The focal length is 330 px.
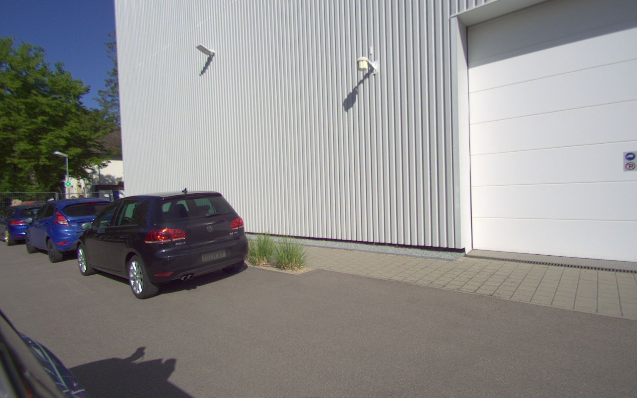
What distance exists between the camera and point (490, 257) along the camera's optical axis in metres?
6.14

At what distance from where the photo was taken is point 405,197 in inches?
272

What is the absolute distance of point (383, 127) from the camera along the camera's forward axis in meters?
7.15

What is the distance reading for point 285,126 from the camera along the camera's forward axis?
29.9ft

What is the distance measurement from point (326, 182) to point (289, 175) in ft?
4.27

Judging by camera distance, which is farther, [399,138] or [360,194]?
[360,194]

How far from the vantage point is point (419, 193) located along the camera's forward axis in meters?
6.66

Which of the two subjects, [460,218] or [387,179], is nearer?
[460,218]

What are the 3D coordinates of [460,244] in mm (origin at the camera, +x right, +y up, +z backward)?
(2728, -842, -6155)

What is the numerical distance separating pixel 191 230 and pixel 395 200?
421 cm

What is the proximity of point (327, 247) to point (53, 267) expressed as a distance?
6.09m

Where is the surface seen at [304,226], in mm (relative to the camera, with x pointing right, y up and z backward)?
(-252, -730, -8753)

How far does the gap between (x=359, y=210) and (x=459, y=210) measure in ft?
7.30

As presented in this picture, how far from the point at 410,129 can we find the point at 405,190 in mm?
1217

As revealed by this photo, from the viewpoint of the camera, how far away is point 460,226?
617 centimetres

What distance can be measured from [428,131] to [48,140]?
28.7 m

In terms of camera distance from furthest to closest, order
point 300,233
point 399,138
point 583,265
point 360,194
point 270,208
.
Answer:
point 270,208 → point 300,233 → point 360,194 → point 399,138 → point 583,265

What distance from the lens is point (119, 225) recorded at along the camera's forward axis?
5.08m

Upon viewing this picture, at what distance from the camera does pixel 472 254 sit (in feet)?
20.7

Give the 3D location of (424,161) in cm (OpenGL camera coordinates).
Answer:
(220, 71, -660)

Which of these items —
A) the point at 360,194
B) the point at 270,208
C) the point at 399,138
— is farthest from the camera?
the point at 270,208

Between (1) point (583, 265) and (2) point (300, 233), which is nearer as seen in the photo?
(1) point (583, 265)

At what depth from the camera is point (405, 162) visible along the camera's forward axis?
6.83m
